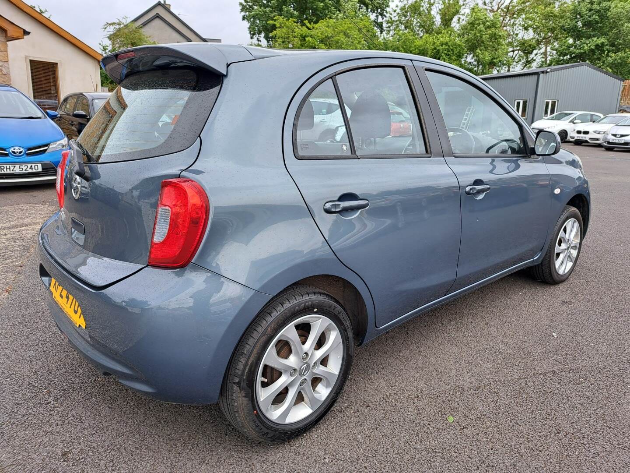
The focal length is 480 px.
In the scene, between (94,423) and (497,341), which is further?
(497,341)

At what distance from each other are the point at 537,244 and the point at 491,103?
43.2 inches

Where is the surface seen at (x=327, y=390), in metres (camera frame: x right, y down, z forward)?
(0.06, 0.71, 2.20)

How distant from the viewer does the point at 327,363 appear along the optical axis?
2.21 metres

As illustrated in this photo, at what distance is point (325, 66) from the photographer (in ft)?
7.23

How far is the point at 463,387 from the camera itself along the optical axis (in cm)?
253

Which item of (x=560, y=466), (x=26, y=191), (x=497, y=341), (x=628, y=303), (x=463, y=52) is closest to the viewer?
(x=560, y=466)

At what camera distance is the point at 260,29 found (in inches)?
1501

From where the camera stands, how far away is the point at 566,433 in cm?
218

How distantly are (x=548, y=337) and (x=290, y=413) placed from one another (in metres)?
1.90

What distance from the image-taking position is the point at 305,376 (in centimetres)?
209

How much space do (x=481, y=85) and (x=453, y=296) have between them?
1.35 m

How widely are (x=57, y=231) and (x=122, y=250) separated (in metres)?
0.74

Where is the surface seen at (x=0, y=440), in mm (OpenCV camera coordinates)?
(-1370, 888, 2074)

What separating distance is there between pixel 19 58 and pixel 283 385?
63.2 feet

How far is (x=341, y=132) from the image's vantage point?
2.25 meters

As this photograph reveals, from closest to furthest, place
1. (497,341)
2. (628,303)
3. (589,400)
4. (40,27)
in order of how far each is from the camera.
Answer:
1. (589,400)
2. (497,341)
3. (628,303)
4. (40,27)

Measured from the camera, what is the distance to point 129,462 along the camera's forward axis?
197cm

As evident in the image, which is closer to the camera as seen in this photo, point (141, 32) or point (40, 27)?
point (40, 27)

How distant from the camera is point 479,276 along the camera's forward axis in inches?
119

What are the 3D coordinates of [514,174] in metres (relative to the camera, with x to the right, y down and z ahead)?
(1.29, -0.40, 3.09)

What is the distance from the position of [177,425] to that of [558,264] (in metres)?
3.17

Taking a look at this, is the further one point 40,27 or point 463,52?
point 463,52
